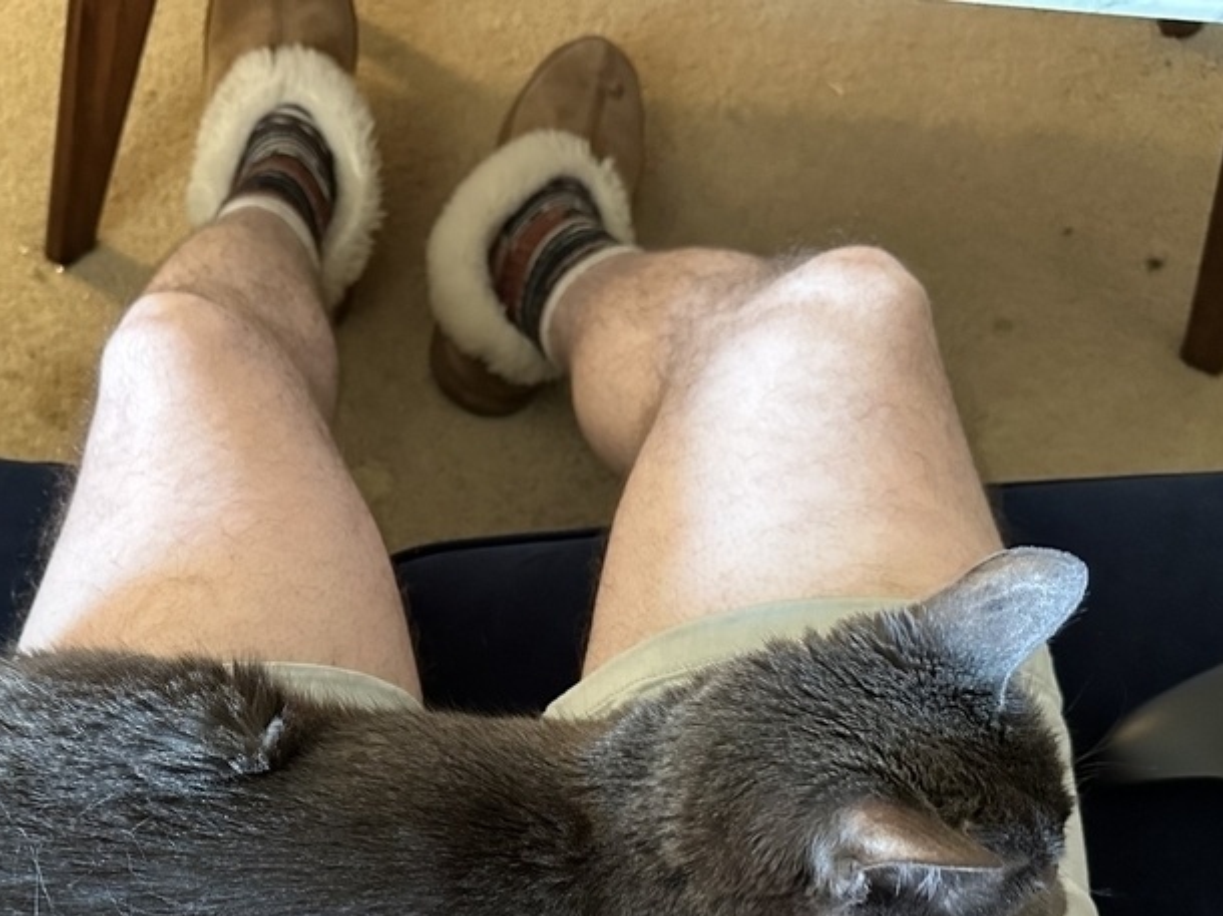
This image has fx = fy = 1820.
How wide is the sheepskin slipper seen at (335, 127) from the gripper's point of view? 13.1 centimeters
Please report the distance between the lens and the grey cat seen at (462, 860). 68.9 centimeters
